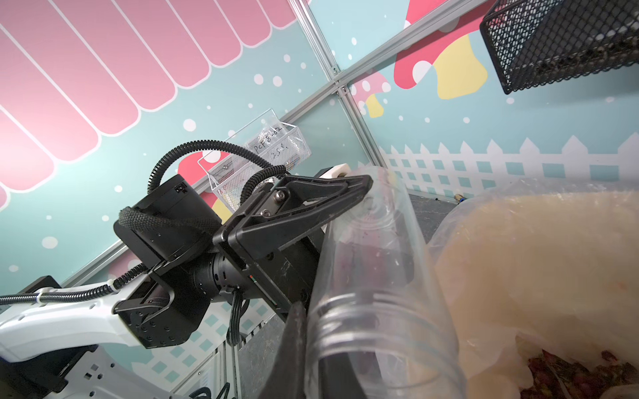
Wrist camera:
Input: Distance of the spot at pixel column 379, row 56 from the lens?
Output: 54.4 centimetres
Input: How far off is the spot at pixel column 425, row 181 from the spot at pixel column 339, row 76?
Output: 41.7 centimetres
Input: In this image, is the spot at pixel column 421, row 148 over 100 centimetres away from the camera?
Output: no
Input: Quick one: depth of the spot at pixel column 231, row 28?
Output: 62.0 centimetres
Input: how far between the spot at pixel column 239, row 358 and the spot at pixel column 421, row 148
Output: 77.4 centimetres
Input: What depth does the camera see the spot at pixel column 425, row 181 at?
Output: 72.8 centimetres
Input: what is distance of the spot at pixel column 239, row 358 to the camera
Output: 63.9 centimetres
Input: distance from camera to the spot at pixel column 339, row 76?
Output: 70.1 centimetres
